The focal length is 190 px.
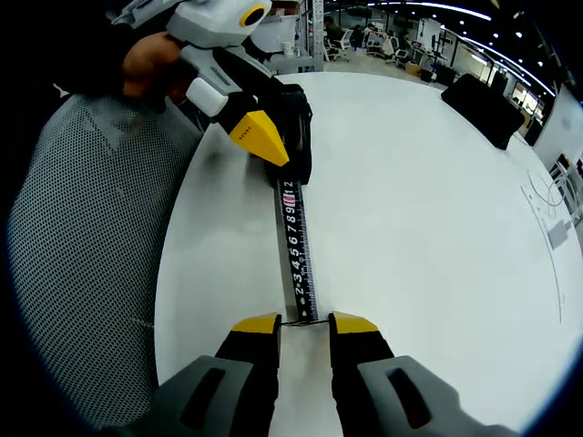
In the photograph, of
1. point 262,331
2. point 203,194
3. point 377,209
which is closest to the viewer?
point 262,331

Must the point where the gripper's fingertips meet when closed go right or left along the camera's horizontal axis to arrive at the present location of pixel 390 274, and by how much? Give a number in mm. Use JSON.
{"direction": "right", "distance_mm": 67}

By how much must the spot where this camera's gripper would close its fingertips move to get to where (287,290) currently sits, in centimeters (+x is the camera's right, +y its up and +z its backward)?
(-1.2, 1.3, -1.0)

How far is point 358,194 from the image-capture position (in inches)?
6.94

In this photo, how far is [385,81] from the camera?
0.370m

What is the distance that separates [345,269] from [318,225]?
4.3cm

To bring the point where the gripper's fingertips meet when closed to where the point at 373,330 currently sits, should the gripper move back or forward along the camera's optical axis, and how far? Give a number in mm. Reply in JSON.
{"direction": "back", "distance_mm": 47}

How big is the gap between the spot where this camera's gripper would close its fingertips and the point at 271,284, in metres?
0.032

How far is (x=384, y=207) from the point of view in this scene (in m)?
0.167

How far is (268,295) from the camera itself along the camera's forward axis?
0.440ft

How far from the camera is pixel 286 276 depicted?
141 millimetres

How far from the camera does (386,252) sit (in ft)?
0.475

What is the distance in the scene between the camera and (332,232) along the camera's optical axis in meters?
0.157

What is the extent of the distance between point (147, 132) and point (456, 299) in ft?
1.269

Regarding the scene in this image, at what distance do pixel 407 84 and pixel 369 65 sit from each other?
11.920 ft

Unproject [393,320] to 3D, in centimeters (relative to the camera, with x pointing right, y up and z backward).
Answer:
(6.9, -7.1, -11.7)

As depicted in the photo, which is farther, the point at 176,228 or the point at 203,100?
the point at 176,228

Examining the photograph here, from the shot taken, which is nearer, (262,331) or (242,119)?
(262,331)

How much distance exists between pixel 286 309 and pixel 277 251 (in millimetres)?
46

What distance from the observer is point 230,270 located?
145 mm

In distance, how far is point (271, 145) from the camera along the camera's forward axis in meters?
0.133

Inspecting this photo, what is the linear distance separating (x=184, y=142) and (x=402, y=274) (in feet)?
1.038

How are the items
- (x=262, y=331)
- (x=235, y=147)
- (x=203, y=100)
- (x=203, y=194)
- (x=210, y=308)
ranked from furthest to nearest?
1. (x=235, y=147)
2. (x=203, y=194)
3. (x=210, y=308)
4. (x=203, y=100)
5. (x=262, y=331)

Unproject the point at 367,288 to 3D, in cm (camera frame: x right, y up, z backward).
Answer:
(5.1, -4.8, -13.2)

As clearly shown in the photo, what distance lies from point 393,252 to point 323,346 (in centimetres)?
9.1

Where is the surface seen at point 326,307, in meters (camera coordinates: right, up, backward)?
(0.020, -0.059, -0.127)
